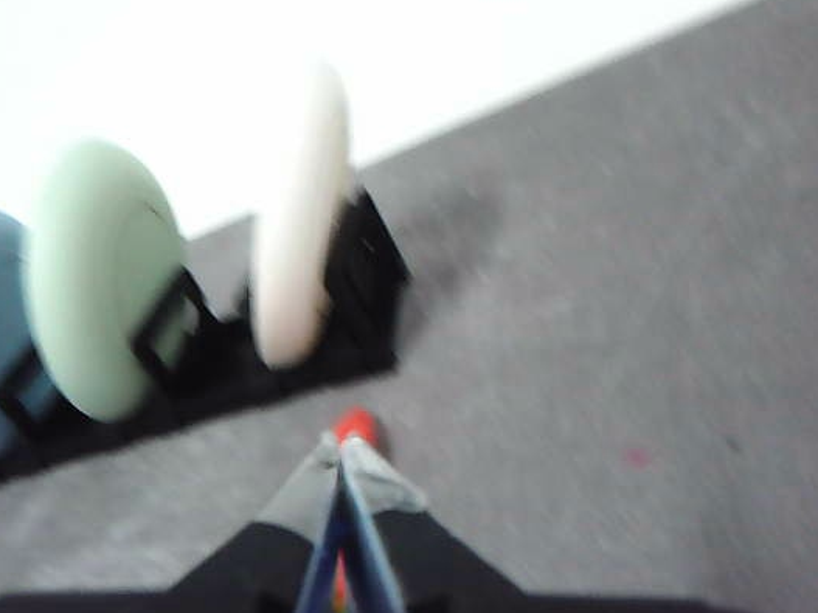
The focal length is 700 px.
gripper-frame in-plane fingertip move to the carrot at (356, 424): Right: 0.4 inches; down: 5.0 inches.
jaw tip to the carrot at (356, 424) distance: 10.7 inches.
